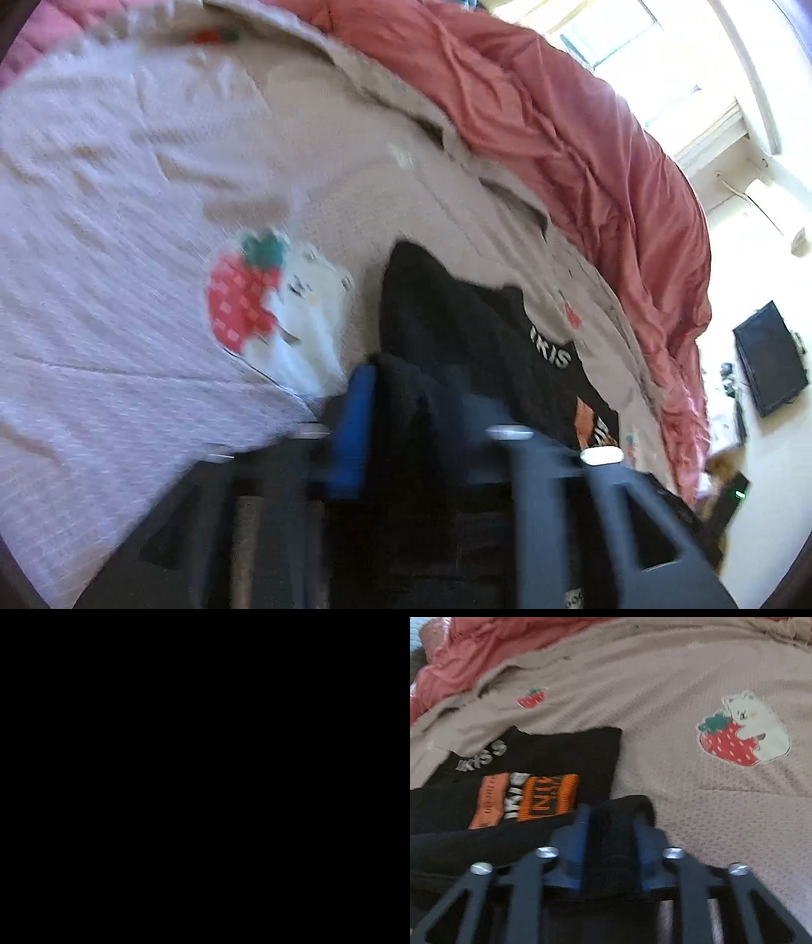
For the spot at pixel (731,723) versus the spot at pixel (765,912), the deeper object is the spot at pixel (731,723).
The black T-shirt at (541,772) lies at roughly 20.2 cm from the camera.
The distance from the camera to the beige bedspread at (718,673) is 22.8 cm.
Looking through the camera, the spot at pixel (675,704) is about 22.1 cm away.
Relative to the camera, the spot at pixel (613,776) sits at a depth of 18.5 cm.
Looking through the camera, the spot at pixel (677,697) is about 22.6 cm away.
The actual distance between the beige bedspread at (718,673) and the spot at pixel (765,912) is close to 26.7 cm.
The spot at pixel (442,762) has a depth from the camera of 27.7 cm.
